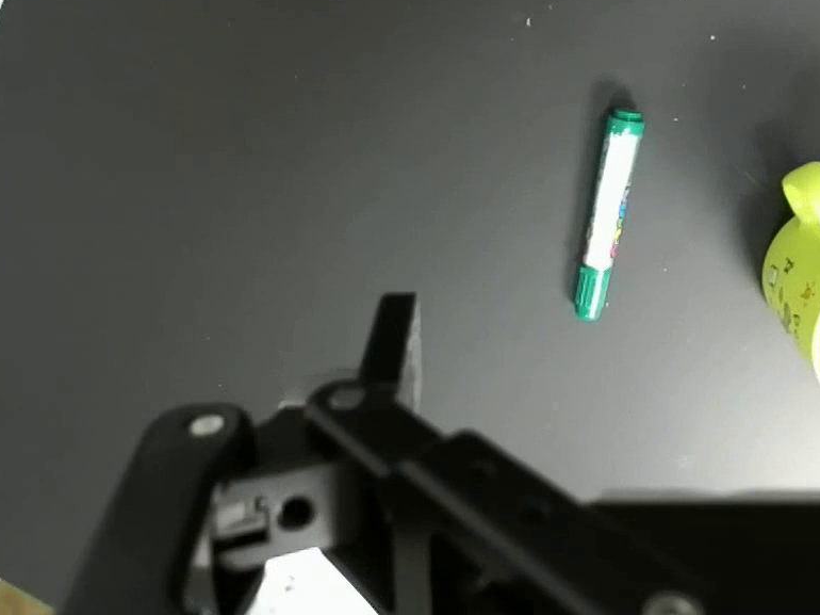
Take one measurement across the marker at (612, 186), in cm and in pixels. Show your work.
Physical size ≈ 11.9 cm
Edges: (587, 321), (627, 108)
Apparent size = sqrt((627 - 587)^2 + (321 - 108)^2) = 217 px
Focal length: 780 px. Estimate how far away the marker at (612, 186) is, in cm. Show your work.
Depth = focal length * physical size / apparent size = 780 * 11.9 / 217 = 42.8 cm
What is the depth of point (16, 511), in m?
0.536
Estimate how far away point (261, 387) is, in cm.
48.9
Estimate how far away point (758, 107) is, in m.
0.409
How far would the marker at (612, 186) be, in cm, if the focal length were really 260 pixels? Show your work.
Depth = focal length * physical size / apparent size = 260 * 11.9 / 217 = 14.3 cm
